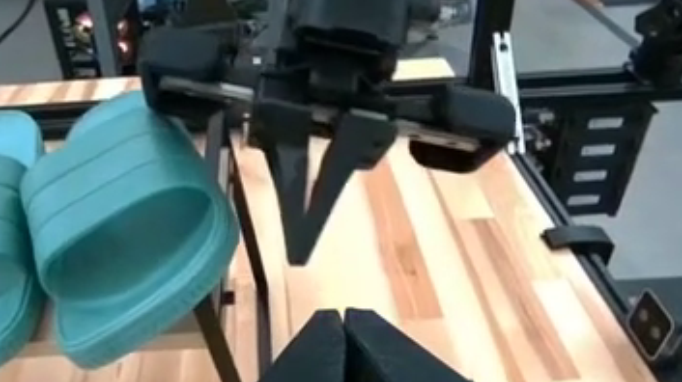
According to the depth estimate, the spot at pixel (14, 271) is 30.6cm from the camera.
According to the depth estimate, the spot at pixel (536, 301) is 56.4cm from the camera.
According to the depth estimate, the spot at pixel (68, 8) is 232.9cm from the camera.
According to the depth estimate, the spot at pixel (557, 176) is 94.2cm from the camera.
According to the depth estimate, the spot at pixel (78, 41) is 240.0cm from the camera.
